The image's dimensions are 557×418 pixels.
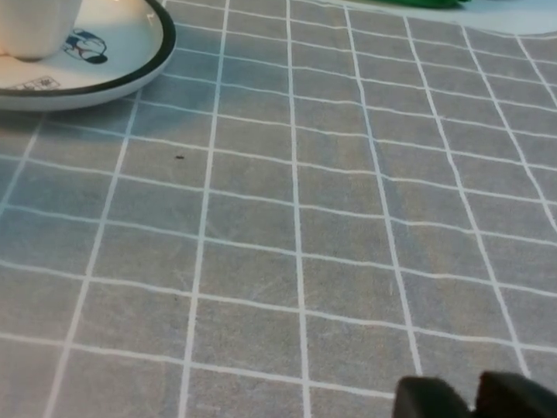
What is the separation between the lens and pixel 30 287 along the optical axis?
27.5 centimetres

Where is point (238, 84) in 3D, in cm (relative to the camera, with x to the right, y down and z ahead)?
(-2.5, -7.7, 43.9)

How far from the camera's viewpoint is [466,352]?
297 millimetres

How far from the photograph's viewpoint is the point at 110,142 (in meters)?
0.364

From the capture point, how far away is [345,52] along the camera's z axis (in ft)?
1.641

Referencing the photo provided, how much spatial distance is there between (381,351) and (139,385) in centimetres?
10.0

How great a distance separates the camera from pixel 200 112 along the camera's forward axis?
0.405 metres

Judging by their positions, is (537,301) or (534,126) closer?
(537,301)

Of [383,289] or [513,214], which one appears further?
[513,214]

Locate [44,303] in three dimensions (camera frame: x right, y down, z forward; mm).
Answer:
(-92, 37, 270)

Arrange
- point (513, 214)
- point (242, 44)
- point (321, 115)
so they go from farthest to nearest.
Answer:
point (242, 44), point (321, 115), point (513, 214)

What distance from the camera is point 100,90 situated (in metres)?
0.368

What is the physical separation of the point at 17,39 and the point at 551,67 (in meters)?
0.376

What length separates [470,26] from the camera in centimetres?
57.7

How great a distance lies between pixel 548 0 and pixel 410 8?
0.486 ft

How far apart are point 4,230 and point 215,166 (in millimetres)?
116

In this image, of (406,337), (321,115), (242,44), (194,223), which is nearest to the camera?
(406,337)

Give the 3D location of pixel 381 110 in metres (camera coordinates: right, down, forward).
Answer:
(0.063, -0.060, 0.445)

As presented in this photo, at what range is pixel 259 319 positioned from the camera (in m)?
0.288

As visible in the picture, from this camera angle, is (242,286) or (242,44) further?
(242,44)

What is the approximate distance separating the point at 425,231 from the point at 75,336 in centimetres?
18.2

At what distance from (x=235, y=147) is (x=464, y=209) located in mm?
124

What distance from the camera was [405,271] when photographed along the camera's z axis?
0.330m
